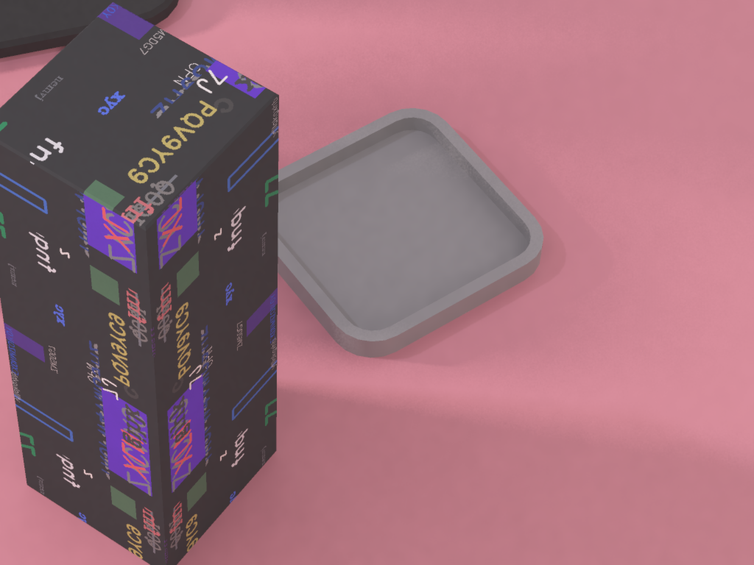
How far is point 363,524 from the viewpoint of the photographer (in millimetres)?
933

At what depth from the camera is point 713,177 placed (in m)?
1.040

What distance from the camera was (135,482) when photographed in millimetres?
877

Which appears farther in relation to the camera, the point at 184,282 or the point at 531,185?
the point at 531,185

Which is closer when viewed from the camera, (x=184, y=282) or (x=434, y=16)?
(x=184, y=282)

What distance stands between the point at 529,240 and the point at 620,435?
95mm

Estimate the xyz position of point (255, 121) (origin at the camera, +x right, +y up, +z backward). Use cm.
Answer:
(-3.8, 5.0, -77.9)

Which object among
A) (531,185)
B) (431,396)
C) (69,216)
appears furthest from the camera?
(531,185)

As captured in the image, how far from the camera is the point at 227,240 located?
0.808 meters

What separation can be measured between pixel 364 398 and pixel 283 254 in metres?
0.070

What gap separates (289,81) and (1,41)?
12.3 cm

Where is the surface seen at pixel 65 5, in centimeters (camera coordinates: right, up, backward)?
(-13.4, 11.9, -107.1)

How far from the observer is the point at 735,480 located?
95.0 cm

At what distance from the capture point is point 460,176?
103.1cm

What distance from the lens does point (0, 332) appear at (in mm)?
979

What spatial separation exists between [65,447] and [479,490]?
0.160m

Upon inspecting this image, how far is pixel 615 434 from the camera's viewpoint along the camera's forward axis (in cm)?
96.1
